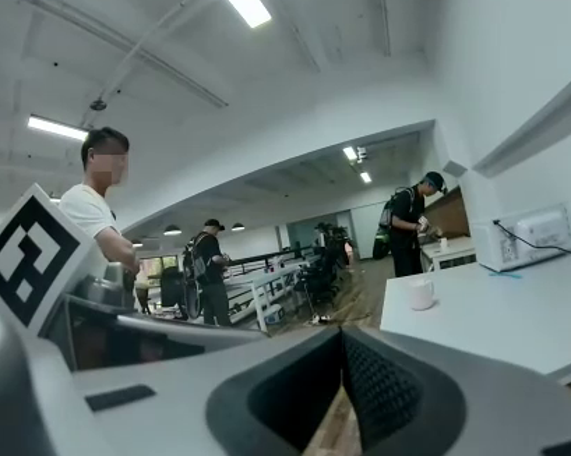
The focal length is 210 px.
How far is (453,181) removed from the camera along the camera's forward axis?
222.4 centimetres

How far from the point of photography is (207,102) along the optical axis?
3156 mm

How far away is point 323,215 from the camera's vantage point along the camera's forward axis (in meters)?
5.036

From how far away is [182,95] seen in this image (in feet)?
9.874

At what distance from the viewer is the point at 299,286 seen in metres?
3.275

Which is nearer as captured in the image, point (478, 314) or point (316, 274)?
point (478, 314)

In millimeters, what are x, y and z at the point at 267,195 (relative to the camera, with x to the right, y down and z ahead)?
(-475, -816, 5451)

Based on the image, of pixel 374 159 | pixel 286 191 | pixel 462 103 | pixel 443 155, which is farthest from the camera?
pixel 286 191

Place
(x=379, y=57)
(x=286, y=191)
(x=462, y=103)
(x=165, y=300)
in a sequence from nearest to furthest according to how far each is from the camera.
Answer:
(x=462, y=103), (x=379, y=57), (x=165, y=300), (x=286, y=191)

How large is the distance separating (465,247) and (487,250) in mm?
1030

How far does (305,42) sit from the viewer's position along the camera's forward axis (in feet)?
6.489

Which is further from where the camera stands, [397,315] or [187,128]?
[187,128]

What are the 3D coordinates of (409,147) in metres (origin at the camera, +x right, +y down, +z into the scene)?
(2.764, -1.892, 4.063)

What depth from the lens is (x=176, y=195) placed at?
3628 mm

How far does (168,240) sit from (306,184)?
13.516 ft

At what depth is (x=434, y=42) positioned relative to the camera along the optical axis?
138.6 centimetres

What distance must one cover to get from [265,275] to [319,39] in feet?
10.232

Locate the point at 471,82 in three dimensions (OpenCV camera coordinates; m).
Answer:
(1.410, -1.201, 1.056)

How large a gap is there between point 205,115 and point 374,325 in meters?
4.028

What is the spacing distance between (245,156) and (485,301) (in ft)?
9.787

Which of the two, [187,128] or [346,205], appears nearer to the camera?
[187,128]

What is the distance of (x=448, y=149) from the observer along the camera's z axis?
63.12 inches

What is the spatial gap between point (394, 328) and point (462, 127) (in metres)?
2.075
